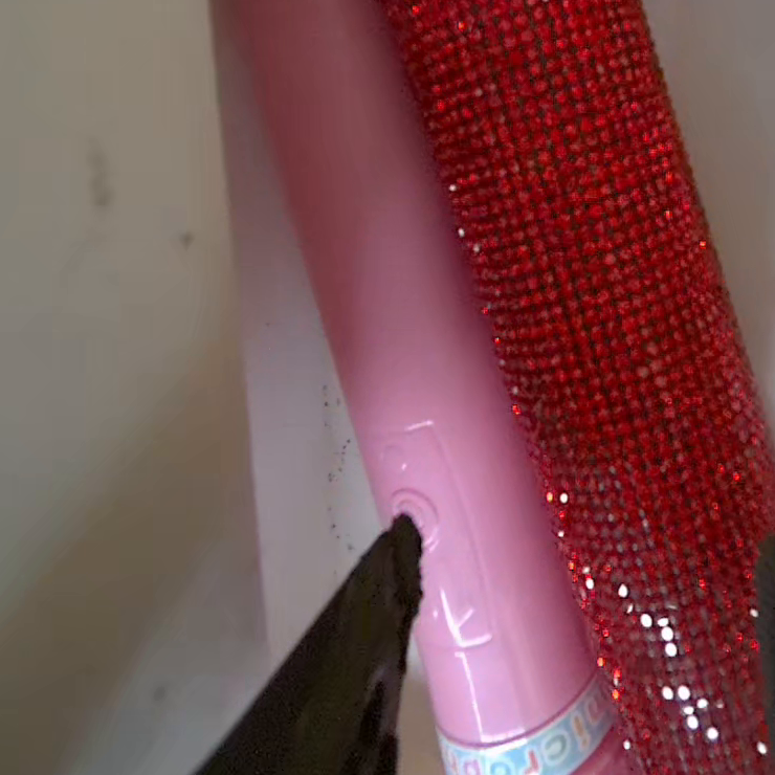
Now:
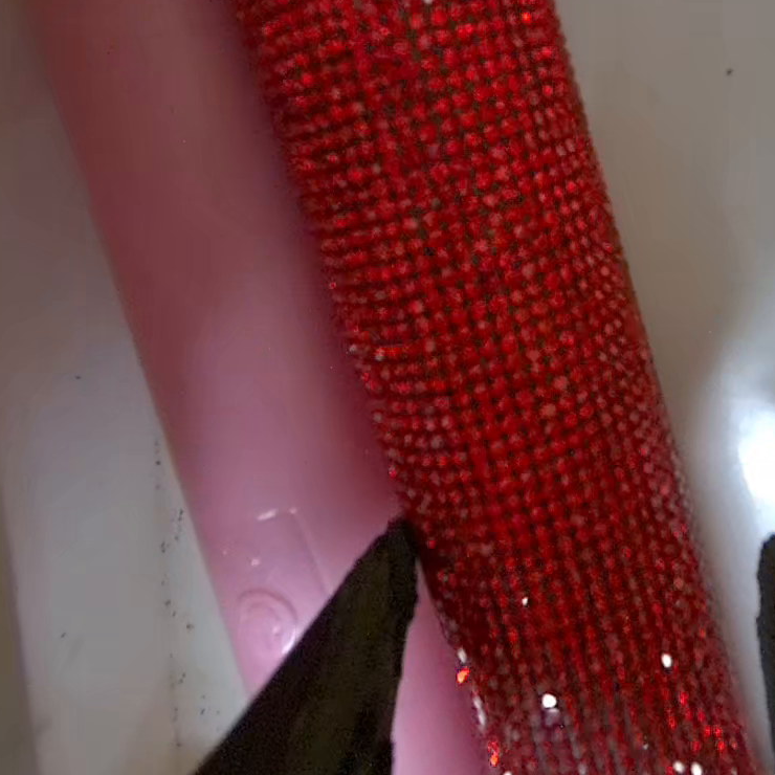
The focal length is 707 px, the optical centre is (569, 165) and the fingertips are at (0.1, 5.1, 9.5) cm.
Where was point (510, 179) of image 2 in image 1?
[596, 138]
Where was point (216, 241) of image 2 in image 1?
[371, 206]
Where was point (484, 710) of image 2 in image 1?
[591, 622]
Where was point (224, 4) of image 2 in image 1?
[376, 14]
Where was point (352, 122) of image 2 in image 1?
[468, 99]
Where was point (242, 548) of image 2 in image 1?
[393, 453]
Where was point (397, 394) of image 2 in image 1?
[508, 319]
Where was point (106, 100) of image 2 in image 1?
[287, 97]
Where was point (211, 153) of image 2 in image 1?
[363, 134]
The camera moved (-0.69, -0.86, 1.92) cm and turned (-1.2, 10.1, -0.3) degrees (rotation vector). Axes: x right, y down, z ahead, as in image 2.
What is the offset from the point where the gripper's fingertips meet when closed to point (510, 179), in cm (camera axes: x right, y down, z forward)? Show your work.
In image 1: (596, 138)
Lens distortion: small
Corrected for the turn = (596, 138) rotated by (1.2, -10.1, 0.3) degrees = (471, 123)
Parallax in y = 123 - 179 = -56 px
Pixels from centre = 123 - 165 = -42 px
Depth = (focal length × move down - pixels from centre × move ahead) / parallax = (707 × (-0.86) - (-42) × 1.92) / (-56) = (-608.02 - (-80.64)) / (-56) = -527.38 / (-56) = 9.4 cm
Right of the camera = (x - centre x) × depth / focal length = (510 - 569) × 9.4 / 707 = -0.8 cm
Down from the camera = (y - centre y) × depth / focal length = (179 - 165) × 9.4 / 707 = 0.2 cm
Offset = (right, down, depth) - fingertips = (-0.8, 0.2, 9.4) - (0.1, 5.1, 9.5) = (-0.9, -4.9, -0.1) cm
Between the fingers? no
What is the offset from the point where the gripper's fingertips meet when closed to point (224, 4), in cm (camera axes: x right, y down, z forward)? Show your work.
In image 1: (376, 14)
Lens distortion: small, but non-square pixels can throw off triangulation
Estimated depth ≈ 9.6 cm
Right of the camera = (x - centre x) × depth / focal length = (224 - 569) × 9.6 / 707 = -4.7 cm
Down from the camera = (y - centre y) × depth / focal length = (4 - 165) × 9.6 / 707 = -2.2 cm
Offset = (right, down, depth) - fingertips = (-4.7, -2.2, 9.6) - (0.1, 5.1, 9.5) = (-4.8, -7.3, 0.1) cm
Between the fingers? no
